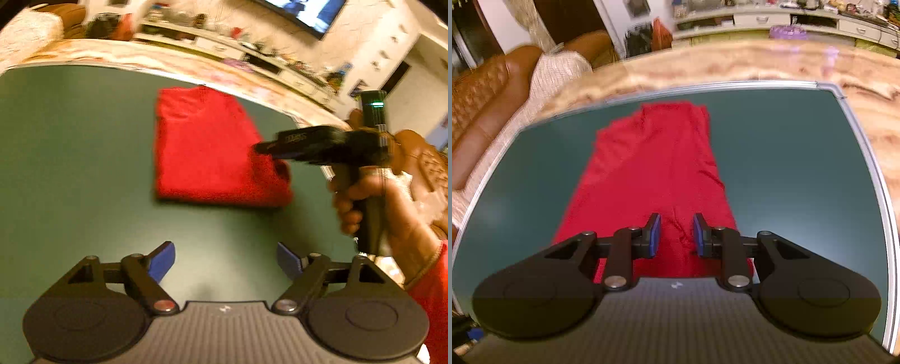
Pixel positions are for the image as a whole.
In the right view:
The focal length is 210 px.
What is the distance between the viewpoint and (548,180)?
1.102 ft

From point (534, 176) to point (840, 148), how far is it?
0.530 meters

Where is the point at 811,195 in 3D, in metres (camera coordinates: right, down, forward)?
(0.142, 0.024, 0.191)

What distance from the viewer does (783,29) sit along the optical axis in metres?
1.053

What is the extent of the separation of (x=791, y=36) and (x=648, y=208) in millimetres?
1450

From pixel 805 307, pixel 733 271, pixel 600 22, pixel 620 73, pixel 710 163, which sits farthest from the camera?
pixel 600 22

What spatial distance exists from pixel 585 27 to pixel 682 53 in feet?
7.437

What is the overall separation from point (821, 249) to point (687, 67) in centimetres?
45.1

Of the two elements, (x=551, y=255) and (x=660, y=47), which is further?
(x=660, y=47)

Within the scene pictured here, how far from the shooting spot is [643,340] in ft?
0.119

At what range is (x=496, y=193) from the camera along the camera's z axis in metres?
0.390

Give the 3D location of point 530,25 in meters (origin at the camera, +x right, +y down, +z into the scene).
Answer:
(-1.798, -1.812, 1.617)

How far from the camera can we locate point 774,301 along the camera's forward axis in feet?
0.151

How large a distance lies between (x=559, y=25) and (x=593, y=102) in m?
2.606

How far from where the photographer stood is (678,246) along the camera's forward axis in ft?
0.493

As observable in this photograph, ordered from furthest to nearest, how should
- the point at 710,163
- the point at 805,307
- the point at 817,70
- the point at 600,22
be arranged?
the point at 600,22 → the point at 817,70 → the point at 710,163 → the point at 805,307

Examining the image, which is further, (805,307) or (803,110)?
(803,110)

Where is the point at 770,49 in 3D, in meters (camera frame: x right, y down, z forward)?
(0.233, -0.311, 0.427)

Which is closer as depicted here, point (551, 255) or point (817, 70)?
point (551, 255)

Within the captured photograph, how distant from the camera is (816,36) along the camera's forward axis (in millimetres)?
1185

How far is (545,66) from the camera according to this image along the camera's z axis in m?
1.169

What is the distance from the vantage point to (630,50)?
6.010ft

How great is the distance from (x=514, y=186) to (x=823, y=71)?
28.40 inches
